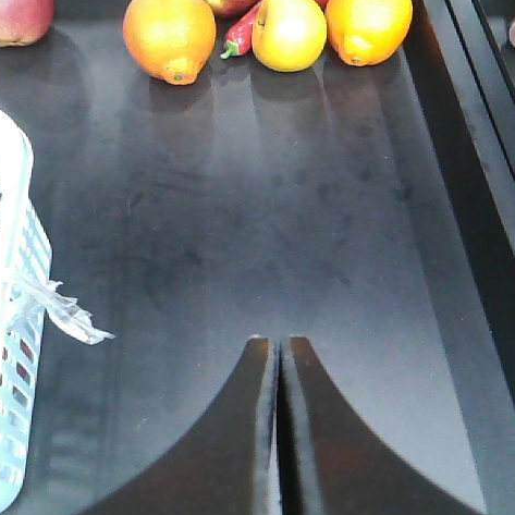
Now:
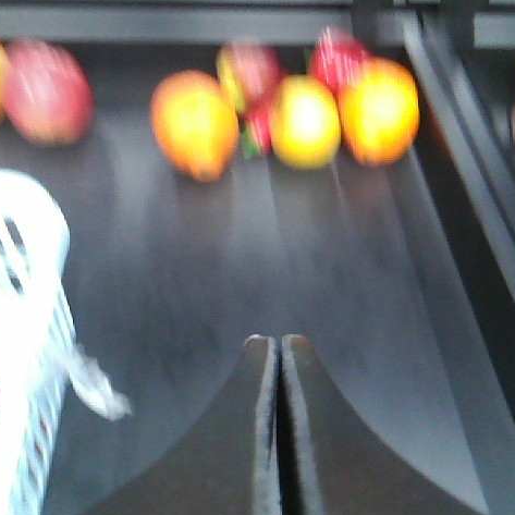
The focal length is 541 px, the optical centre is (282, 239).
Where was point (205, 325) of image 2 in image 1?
[186, 242]
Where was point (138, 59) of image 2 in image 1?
out of view
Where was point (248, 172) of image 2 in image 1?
[227, 76]
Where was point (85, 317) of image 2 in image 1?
[60, 230]
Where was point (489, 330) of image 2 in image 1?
[472, 244]
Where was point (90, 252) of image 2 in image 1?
[62, 165]
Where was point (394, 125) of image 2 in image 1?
[384, 22]
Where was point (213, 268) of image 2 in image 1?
[193, 182]
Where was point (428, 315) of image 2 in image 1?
[412, 228]
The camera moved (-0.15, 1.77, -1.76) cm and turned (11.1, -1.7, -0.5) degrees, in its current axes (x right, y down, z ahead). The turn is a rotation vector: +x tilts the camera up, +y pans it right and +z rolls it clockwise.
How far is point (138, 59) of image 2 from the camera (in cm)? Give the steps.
Match in image 1: out of view, so can't triangulate
Depth ≈ 71.0 cm
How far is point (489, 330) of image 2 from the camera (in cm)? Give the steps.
Match in image 1: (472, 244)
Lens distortion: small
Without the rotation = (472, 244) rotated by (-11.1, 1.7, 0.5) degrees = (494, 353)
Parallax in y = 353 - 330 = 23 px
Pixels from centre = 353 - 239 = 114 px
Depth = (focal length * move down - pixels from centre * move ahead) / parallax = (541 * 1.77 - 114 * (-1.76)) / 23 = (957.57 - (-200.64)) / 23 = 1158.21 / 23 = 50.4 cm
